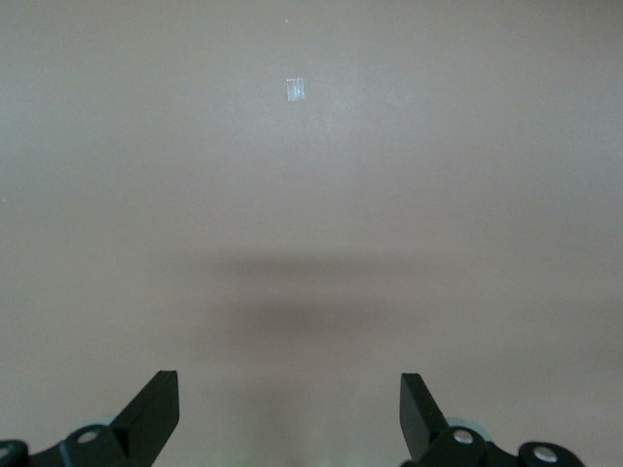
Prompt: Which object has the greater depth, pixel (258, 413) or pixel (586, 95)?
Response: pixel (258, 413)

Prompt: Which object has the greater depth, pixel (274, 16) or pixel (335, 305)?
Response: pixel (335, 305)

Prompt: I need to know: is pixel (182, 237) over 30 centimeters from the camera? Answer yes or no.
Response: Yes.

